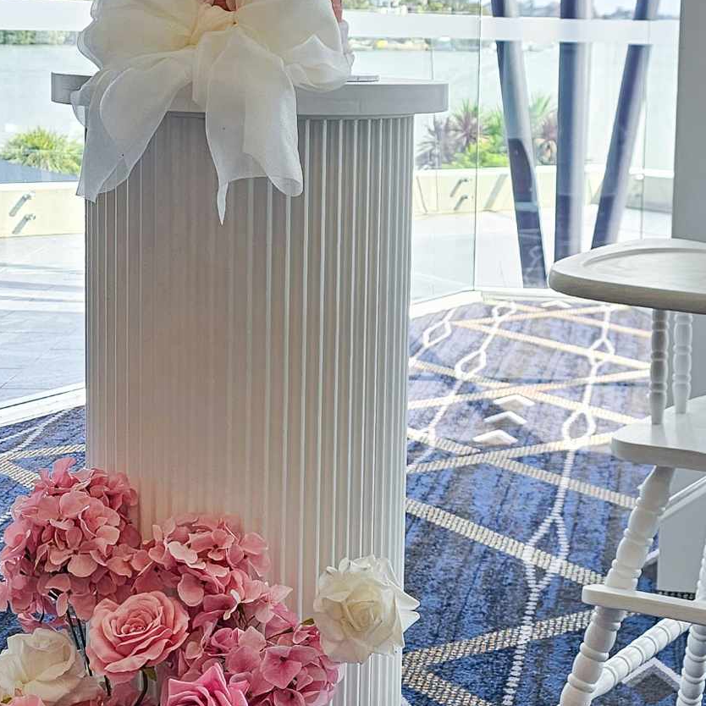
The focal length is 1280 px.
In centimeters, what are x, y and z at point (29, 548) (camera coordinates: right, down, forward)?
(-34, 20, 146)

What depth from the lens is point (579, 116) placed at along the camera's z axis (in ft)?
15.9

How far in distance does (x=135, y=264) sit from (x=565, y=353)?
2.92 m

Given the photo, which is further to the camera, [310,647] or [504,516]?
[504,516]

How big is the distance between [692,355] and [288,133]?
4.31 feet

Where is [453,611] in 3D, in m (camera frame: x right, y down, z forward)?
(0.18, 0.46, 2.34)

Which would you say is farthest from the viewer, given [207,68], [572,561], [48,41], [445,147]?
[445,147]

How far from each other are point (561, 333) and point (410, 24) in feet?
4.04

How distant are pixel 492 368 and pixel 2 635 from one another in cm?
208

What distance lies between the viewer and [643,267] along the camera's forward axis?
1.46 meters

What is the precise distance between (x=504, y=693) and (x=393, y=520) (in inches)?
23.9

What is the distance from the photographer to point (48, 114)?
341cm

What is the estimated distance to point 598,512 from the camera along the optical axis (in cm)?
282

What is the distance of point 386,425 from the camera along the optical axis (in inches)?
59.6

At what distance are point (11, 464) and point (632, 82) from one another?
9.15 feet

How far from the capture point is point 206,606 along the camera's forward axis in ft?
4.52

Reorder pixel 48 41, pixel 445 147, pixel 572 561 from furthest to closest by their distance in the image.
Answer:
pixel 445 147, pixel 48 41, pixel 572 561

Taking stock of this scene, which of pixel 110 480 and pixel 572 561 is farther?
pixel 572 561

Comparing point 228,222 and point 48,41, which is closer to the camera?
point 228,222

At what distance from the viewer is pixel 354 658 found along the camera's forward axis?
1396 millimetres

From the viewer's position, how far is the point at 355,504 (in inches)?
59.2

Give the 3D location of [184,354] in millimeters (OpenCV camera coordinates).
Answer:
(-180, -2, 1437)

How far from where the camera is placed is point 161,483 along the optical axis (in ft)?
4.88
